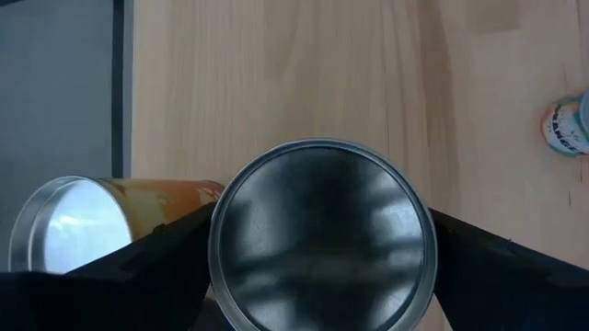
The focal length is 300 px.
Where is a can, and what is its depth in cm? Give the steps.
Location: (565, 119)
Endpoints: (564, 97), (564, 154)
Apparent span = 154 - 97 = 57 px
True span ≈ 5.2 cm
Depth = focal length × true span / apparent span = 300 × 5.2 / 57 = 27.4 cm
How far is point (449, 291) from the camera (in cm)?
8.6
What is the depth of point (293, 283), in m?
0.090
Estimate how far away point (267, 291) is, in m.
0.090
